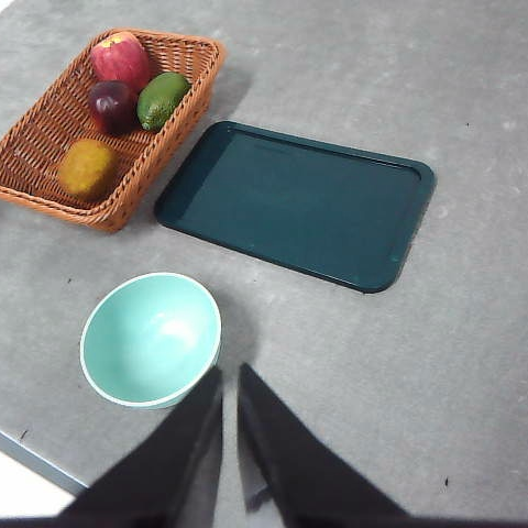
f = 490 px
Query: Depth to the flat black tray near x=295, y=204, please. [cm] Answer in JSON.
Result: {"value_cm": 52.1}
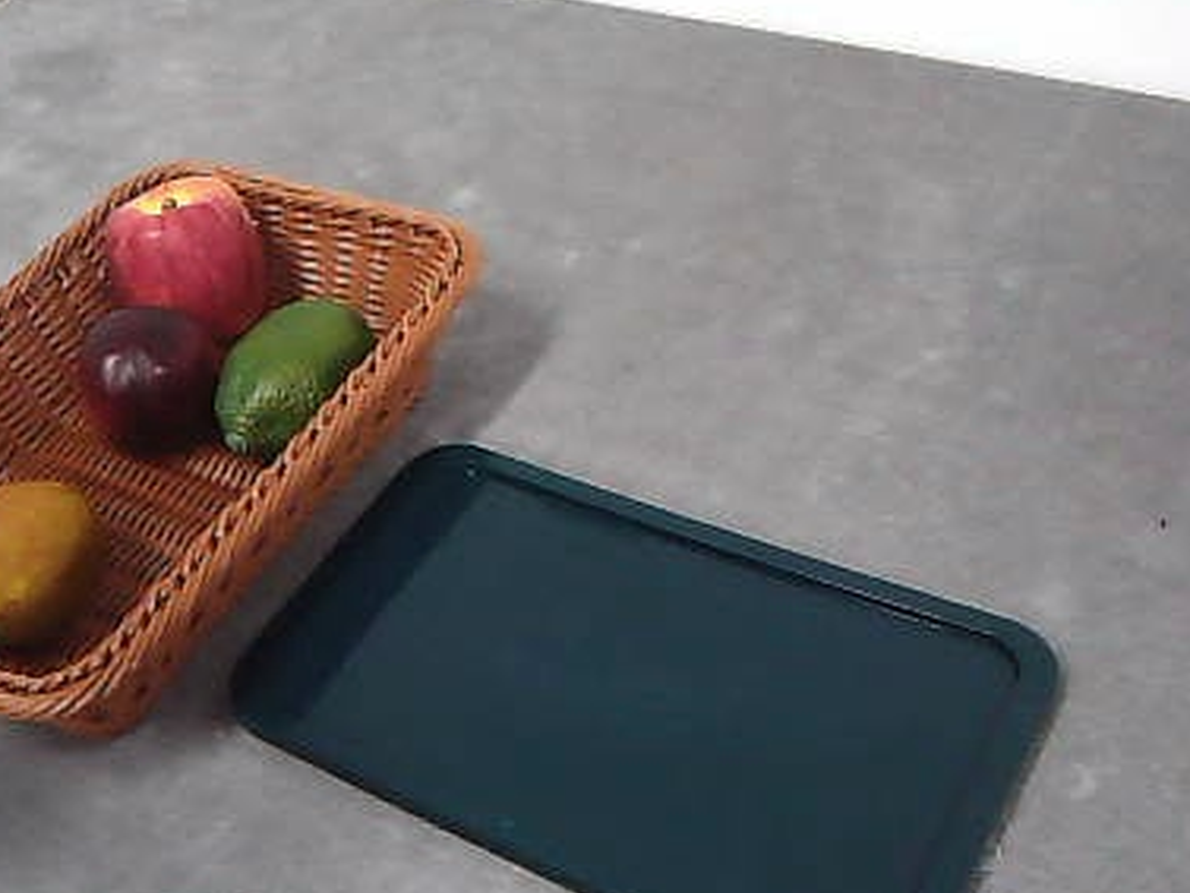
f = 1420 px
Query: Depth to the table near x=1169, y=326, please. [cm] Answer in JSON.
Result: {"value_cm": 60.2}
